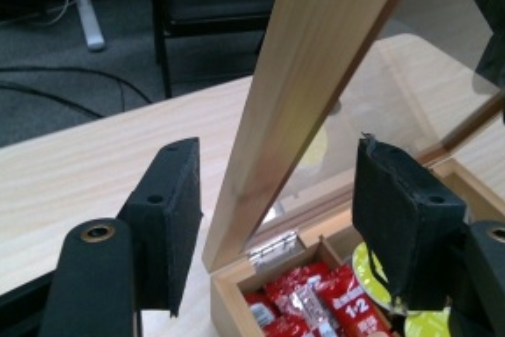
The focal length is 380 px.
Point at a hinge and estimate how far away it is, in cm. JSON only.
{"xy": [284, 246], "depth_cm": 25.7}
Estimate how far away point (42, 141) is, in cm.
40.8
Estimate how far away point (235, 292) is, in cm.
23.3
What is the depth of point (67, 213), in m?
0.35
